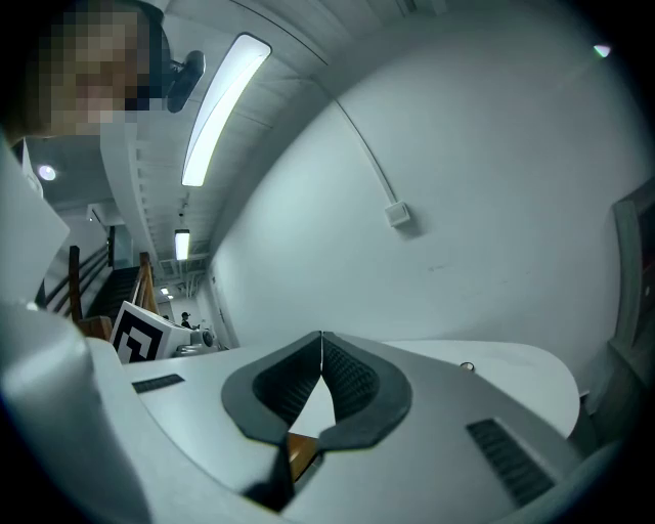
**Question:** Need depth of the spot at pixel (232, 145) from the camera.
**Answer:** 1.14 meters

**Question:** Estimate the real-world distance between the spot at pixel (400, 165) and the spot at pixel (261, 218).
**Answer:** 1.16 meters

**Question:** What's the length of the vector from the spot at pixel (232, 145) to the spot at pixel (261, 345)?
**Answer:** 2.17 meters

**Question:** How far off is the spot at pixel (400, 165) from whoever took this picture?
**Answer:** 0.58 meters

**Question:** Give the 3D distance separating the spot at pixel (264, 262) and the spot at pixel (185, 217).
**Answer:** 1.60 meters

